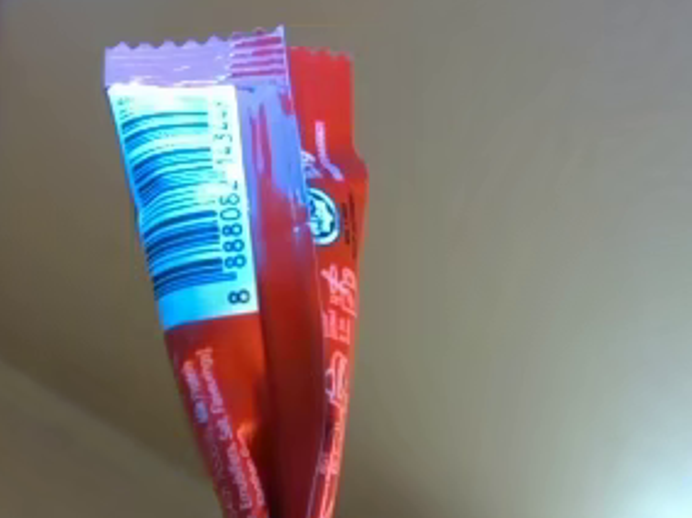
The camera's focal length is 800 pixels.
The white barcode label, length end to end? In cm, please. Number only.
2.9

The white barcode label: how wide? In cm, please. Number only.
1.4

